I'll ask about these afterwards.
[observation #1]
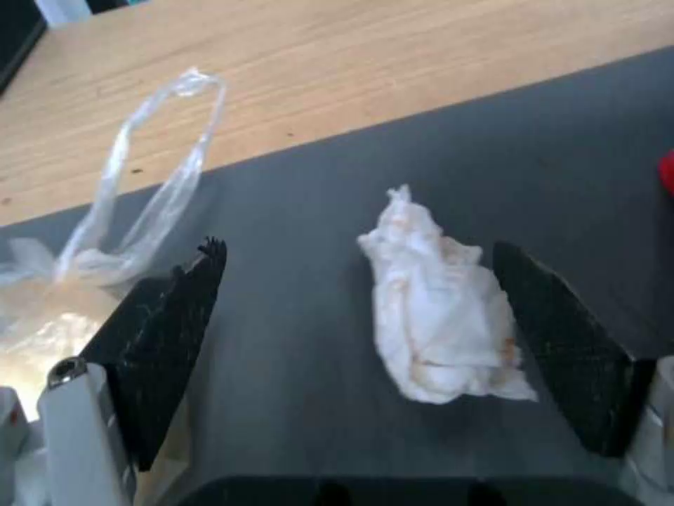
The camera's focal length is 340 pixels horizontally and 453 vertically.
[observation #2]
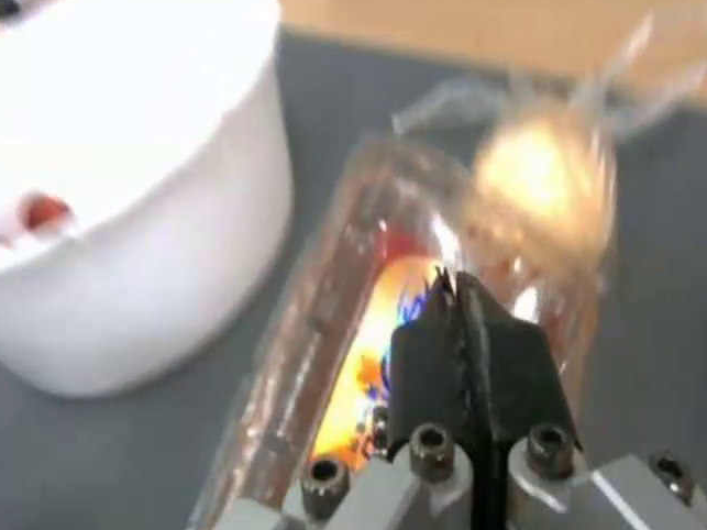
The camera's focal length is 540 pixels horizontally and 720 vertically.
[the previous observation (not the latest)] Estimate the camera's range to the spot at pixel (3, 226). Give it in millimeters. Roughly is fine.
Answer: Somewhere near 204 millimeters.
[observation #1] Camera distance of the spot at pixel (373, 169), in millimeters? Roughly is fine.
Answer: Maybe 183 millimeters.
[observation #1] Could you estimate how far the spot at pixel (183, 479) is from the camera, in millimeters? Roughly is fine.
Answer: It's about 121 millimeters away.
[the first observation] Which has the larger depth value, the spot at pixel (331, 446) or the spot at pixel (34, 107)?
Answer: The spot at pixel (34, 107) is the farther one.
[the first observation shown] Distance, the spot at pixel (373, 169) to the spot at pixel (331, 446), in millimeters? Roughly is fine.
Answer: Straight line: 108 millimeters.
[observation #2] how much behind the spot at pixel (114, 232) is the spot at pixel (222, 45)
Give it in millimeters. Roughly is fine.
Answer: Looks like 141 millimeters.
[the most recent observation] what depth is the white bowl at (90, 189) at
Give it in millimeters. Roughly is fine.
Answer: About 409 millimeters from the camera.
